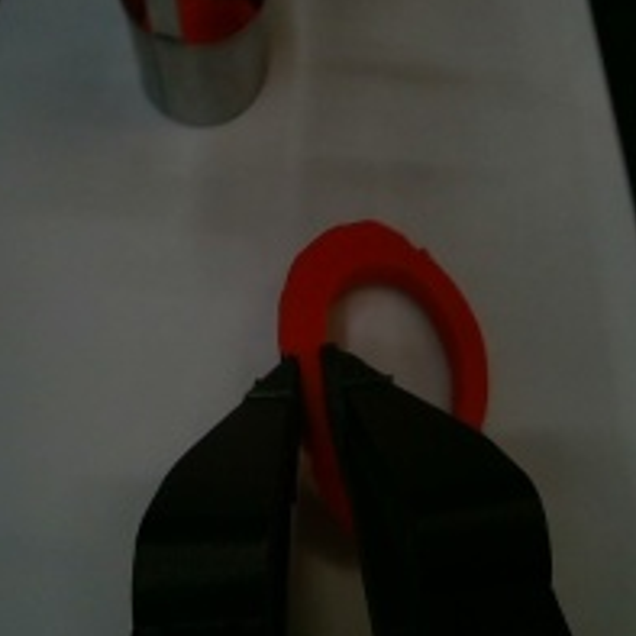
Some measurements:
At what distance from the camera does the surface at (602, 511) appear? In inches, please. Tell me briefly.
About 5.9 inches.
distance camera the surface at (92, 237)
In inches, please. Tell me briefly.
Estimated at 6.2 inches.
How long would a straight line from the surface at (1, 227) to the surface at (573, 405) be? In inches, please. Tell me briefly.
I'd say 7.3 inches.
